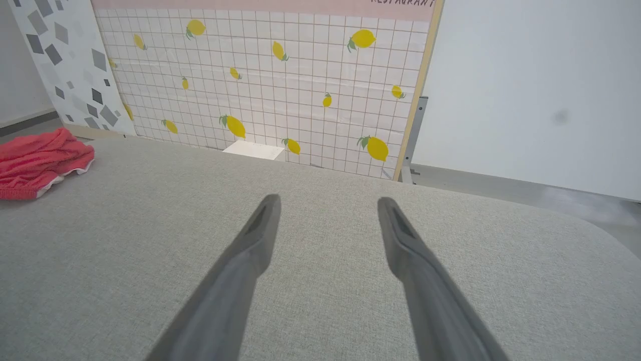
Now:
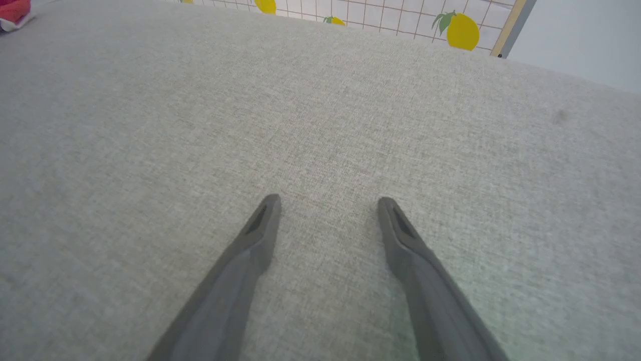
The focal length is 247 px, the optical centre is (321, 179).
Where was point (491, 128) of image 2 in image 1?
[368, 221]
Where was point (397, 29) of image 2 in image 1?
[334, 146]
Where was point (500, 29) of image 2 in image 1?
[399, 145]
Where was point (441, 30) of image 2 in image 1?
[363, 146]
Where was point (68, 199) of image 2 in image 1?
[192, 268]
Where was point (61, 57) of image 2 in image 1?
[143, 195]
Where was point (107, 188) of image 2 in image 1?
[209, 262]
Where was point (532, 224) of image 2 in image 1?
[378, 258]
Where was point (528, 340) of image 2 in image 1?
[372, 293]
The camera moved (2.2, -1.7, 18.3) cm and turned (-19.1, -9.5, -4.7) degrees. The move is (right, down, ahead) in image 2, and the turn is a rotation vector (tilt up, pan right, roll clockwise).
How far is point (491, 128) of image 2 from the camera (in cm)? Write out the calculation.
Match in image 1: (368, 221)
Lens distortion: small
Corrected for the turn = (368, 221) rotated by (19.1, 9.5, 4.7) degrees = (412, 143)
Shift in x = 412 − 491 = -79 px
Pixels from centre = 412 − 321 = 91 px
Depth = (focal length × move right − pixels from centre × move ahead) / shift = (247 × 2.2 − 91 × 18.3) / (-79) = (543.4 − 1665.3) / (-79) = -1121.9 / (-79) = 14.2 cm
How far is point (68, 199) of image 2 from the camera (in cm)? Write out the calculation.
Match in image 1: (192, 268)
Lens distortion: too large to triangulate
Depth ≈ 10.7 cm
